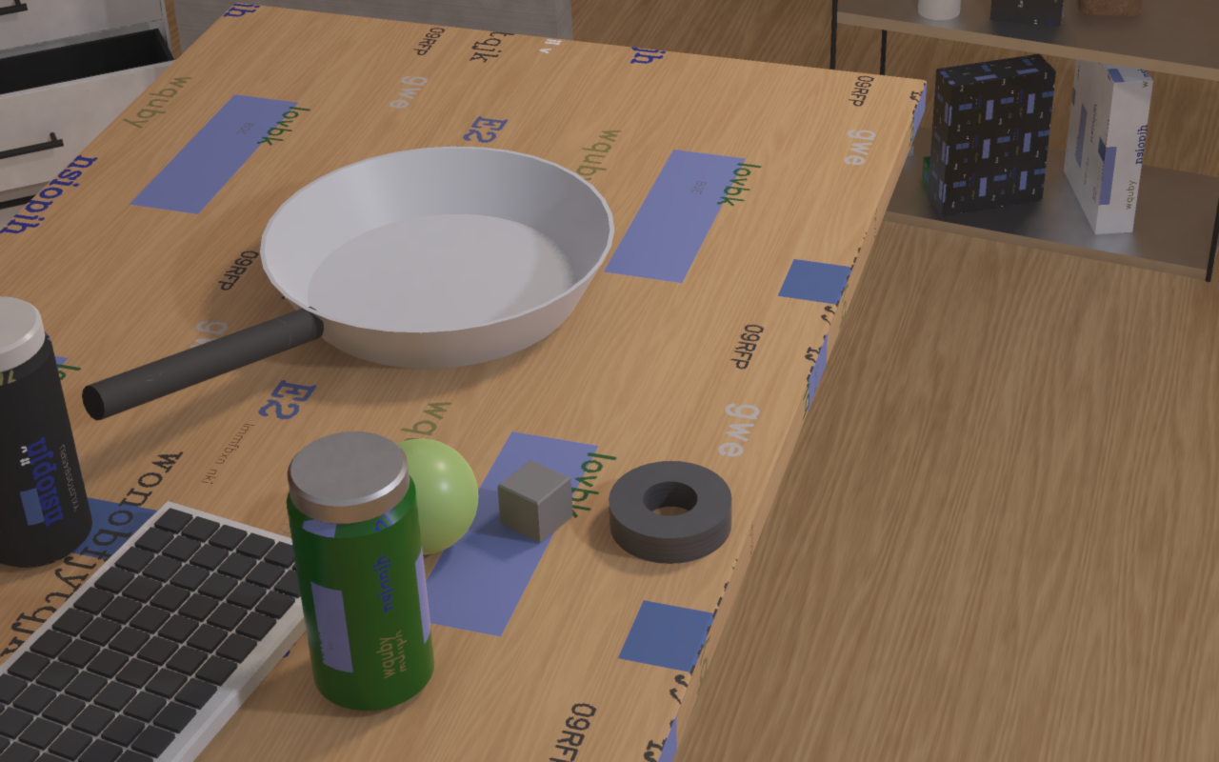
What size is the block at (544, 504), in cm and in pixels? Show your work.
Actual size ≈ 4.7 cm
Edges: (500, 484), (570, 517)
Apparent size = sqrt((570 - 500)^2 + (517 - 484)^2) = 77 px
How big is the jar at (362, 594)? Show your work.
Actual size ≈ 15.1 cm
Edges: (343, 433), (377, 709)
Apparent size = sqrt((377 - 343)^2 + (709 - 433)^2) = 278 px
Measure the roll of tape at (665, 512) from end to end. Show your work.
Actual size ≈ 7.0 cm
Edges: (609, 512), (730, 512)
Apparent size = 730 - 609 = 121 px
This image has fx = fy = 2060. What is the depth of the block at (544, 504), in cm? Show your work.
Distance from the camera = focal length * actual size / apparent size = 2060 * 4.7 / 77 = 125.7 cm
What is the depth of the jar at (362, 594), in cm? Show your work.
Distance from the camera = focal length * actual size / apparent size = 2060 * 15.1 / 278 = 111.9 cm
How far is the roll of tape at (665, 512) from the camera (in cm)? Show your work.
Distance from the camera = focal length * actual size / apparent size = 2060 * 7.0 / 121 = 119.2 cm
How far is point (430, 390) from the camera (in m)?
1.325
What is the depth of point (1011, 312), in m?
2.918
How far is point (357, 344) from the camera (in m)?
1.334
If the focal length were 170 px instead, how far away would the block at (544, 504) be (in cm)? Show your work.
Distance from the camera = focal length * actual size / apparent size = 170 * 4.7 / 77 = 10.4 cm
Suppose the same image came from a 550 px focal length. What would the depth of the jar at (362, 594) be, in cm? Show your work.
Distance from the camera = focal length * actual size / apparent size = 550 * 15.1 / 278 = 29.9 cm
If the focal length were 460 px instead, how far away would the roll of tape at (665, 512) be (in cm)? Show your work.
Distance from the camera = focal length * actual size / apparent size = 460 * 7.0 / 121 = 26.6 cm
